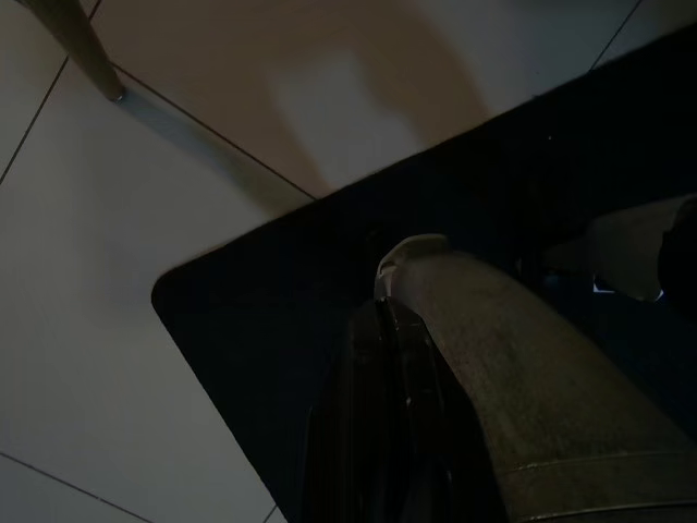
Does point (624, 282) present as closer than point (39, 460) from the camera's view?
Yes

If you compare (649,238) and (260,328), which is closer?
(649,238)

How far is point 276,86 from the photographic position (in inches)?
23.52

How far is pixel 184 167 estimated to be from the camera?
606mm

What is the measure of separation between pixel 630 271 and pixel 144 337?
0.607 m

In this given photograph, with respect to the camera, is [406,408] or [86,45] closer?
[406,408]

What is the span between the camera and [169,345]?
640 millimetres

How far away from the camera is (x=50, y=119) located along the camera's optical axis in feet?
1.900

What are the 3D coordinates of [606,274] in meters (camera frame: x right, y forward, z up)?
(0.259, 0.450, -0.014)

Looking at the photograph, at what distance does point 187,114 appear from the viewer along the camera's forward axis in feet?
1.945

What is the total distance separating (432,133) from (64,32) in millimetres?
439

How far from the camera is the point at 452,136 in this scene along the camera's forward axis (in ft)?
2.068

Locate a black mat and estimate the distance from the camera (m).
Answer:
[271,360], 0.655 m

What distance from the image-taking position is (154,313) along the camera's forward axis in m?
0.631

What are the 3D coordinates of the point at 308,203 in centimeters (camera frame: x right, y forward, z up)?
(-6.2, 62.9, 8.1)

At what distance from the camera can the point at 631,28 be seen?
63.8cm

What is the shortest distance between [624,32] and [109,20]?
70.6cm

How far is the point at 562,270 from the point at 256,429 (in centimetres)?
49.4
